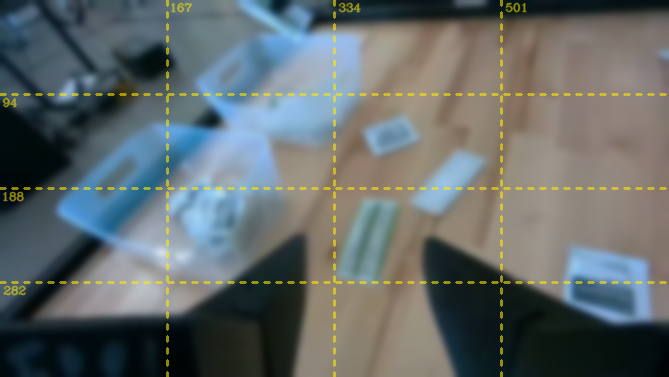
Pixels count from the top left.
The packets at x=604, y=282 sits 9 inches from the gripper's fingertips.
